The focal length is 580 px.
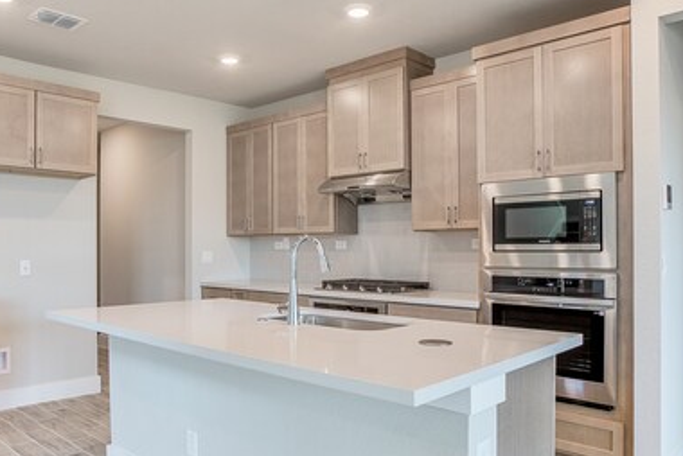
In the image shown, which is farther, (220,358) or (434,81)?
(434,81)

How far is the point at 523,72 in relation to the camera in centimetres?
338

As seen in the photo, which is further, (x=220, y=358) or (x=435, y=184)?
(x=435, y=184)

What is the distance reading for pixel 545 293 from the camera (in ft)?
10.8

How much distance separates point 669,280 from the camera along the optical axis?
3.00 metres

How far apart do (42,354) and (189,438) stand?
2.45 metres

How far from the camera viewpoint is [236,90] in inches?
206

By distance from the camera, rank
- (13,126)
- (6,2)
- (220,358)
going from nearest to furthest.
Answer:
(220,358) → (6,2) → (13,126)

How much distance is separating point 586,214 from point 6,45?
12.7ft

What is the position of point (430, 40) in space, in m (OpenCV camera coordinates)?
(0.60, -1.29, 4.09)

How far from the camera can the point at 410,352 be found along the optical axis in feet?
5.81

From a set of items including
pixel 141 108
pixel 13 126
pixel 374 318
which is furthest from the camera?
pixel 141 108

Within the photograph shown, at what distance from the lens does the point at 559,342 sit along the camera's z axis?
6.77 feet

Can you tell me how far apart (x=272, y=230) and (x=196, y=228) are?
785 mm

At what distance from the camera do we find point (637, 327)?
9.63ft

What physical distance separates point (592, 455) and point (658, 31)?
84.1 inches

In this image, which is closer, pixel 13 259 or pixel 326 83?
pixel 13 259

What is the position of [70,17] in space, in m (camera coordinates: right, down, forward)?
(-1.65, -1.28, 3.43)

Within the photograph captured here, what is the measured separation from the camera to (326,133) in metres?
4.76

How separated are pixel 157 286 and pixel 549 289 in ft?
13.4

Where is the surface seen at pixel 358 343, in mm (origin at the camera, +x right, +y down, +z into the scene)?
(51, 381, 1905)

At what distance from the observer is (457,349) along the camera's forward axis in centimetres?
186

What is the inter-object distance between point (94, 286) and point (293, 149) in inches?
80.8
